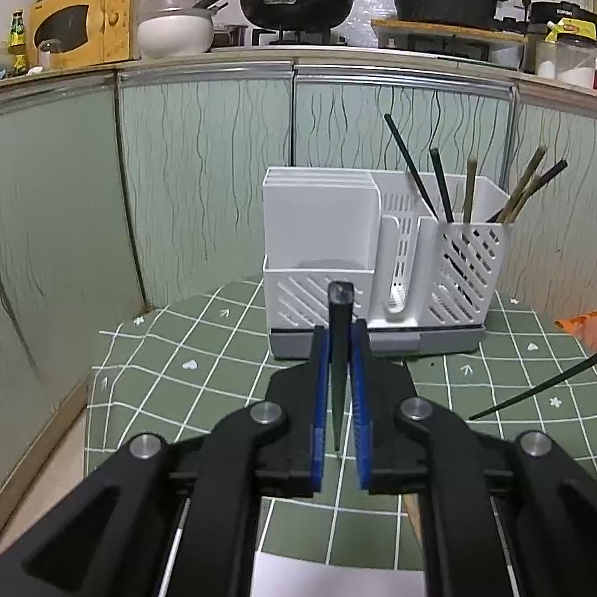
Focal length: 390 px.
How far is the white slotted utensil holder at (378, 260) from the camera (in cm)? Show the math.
Real size: about 24.0 cm
Edges: (263, 263), (503, 261)
Size in the image = sqrt((503 - 263)^2 + (263 - 261)^2) = 240 px
Depth = focal length * real size / size in the image = 390 * 24.0 / 240 = 39.0 cm
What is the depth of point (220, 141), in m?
0.797
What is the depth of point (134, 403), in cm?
31.1
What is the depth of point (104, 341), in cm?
39.4
